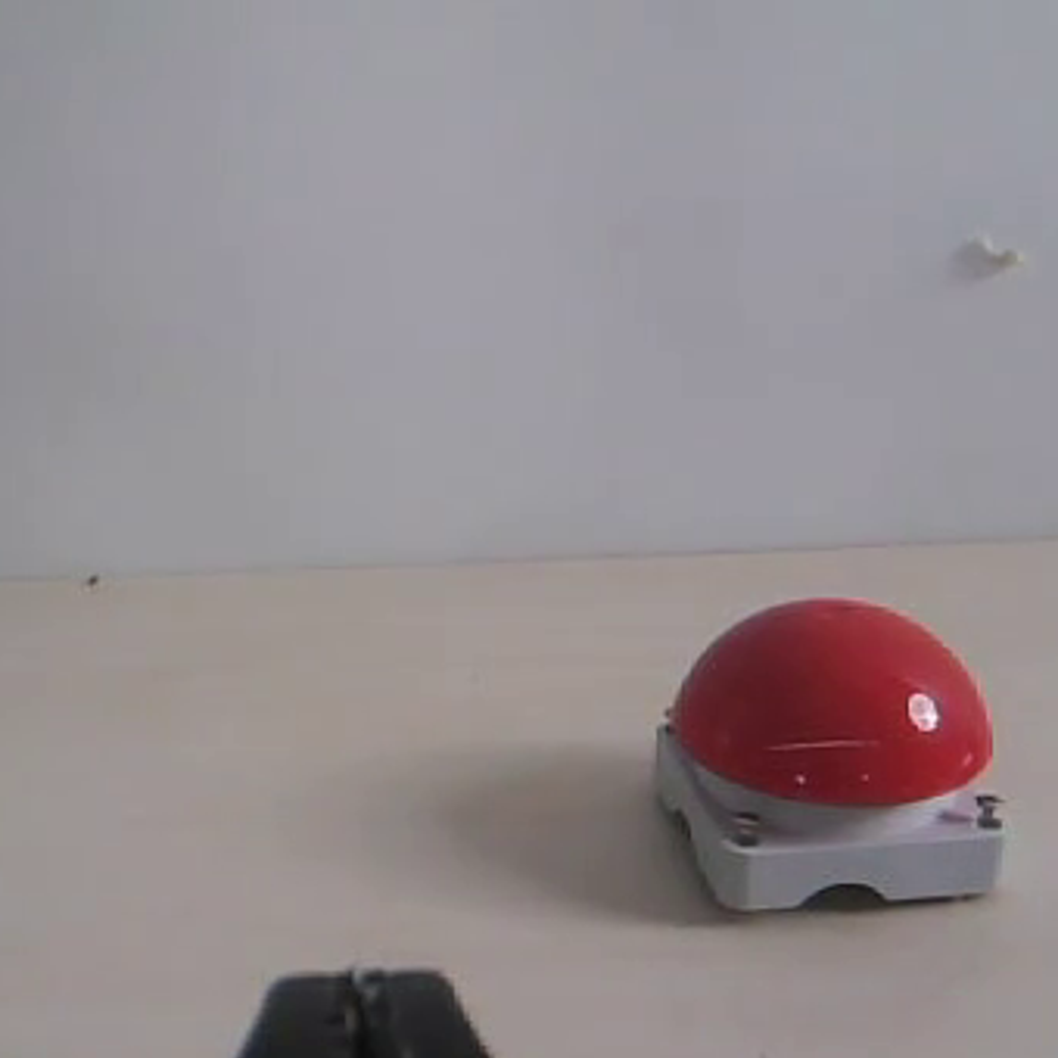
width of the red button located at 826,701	87mm
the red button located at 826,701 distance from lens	443mm
